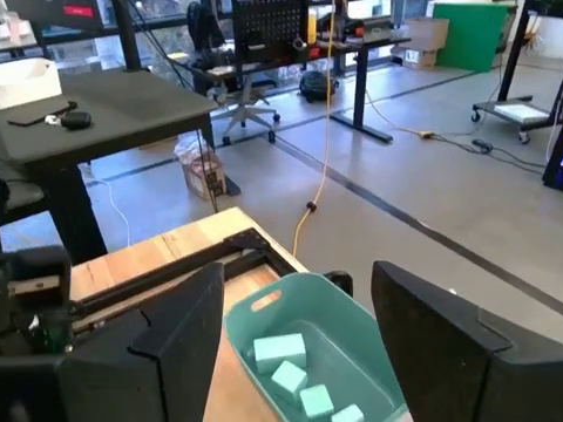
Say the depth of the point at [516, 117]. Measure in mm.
Looks like 3032 millimeters.

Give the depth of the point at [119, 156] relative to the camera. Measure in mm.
Maybe 3047 millimeters.

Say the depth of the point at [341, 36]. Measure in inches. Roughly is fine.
It's roughly 101 inches from the lens.

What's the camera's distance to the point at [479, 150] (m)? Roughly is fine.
2.93 meters or so.

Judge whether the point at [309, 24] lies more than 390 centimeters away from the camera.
No

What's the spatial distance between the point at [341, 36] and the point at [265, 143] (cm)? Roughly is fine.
It's about 103 centimeters.

